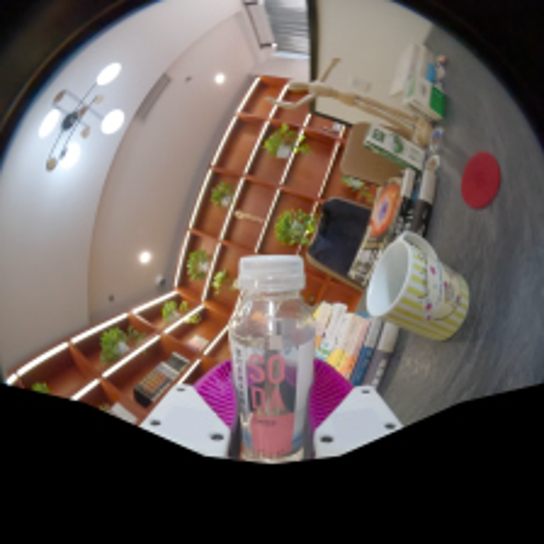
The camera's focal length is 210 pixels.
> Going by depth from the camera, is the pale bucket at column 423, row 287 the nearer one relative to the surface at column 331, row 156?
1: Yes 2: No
1
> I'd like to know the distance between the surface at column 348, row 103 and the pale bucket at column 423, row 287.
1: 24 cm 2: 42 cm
2
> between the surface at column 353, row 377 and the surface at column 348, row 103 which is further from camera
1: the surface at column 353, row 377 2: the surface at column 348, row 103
2
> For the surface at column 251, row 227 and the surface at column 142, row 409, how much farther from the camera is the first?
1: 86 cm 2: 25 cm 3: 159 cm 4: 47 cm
3
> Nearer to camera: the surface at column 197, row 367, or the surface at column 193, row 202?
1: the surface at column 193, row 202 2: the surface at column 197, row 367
2
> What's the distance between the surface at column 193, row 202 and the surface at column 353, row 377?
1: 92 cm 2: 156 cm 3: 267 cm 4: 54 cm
3
